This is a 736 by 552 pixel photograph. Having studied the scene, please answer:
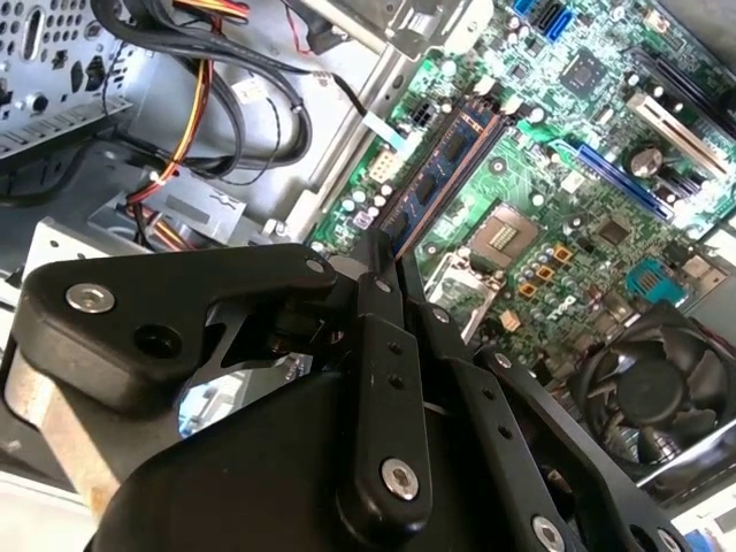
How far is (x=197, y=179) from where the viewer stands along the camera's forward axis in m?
0.265

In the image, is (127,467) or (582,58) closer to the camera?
(127,467)

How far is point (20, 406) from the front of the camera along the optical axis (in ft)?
0.232

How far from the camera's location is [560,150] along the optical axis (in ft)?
0.981

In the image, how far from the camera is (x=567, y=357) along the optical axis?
1.258ft

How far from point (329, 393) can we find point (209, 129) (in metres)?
0.267

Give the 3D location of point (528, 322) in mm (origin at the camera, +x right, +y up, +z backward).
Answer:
(132, -39, -370)

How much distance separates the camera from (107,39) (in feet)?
0.781

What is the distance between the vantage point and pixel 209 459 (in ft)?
0.198

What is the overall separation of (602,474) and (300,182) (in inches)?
10.87

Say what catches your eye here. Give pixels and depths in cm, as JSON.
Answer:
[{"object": "fan", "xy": [656, 381], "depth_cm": 28.1}]

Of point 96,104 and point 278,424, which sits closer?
point 278,424

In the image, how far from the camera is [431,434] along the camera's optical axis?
85 millimetres

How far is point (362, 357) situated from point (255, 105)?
0.252 metres

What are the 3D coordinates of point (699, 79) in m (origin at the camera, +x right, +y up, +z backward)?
(0.206, 0.121, -0.279)

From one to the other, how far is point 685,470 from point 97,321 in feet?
1.002

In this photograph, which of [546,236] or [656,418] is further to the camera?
[546,236]

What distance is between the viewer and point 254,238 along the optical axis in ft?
1.027
